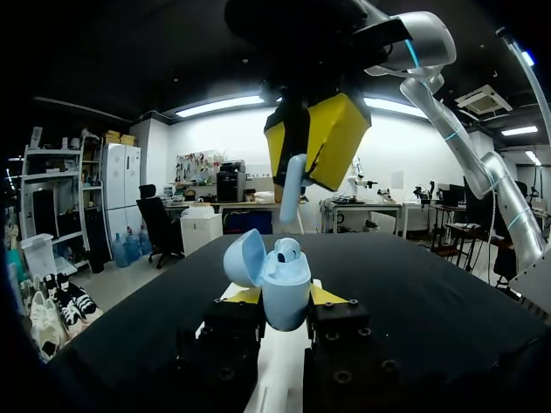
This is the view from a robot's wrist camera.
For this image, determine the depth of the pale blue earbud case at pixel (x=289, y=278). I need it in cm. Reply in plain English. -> Looks like 9cm.
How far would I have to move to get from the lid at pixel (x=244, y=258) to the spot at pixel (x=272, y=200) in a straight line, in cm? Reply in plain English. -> Estimated: 252cm.
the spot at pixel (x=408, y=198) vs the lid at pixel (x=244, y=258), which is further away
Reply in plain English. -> I'd go with the spot at pixel (x=408, y=198).
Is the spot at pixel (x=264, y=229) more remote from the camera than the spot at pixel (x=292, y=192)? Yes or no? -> yes
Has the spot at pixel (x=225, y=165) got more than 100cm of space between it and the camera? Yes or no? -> yes
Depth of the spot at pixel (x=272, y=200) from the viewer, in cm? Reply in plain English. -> Approximately 261cm.
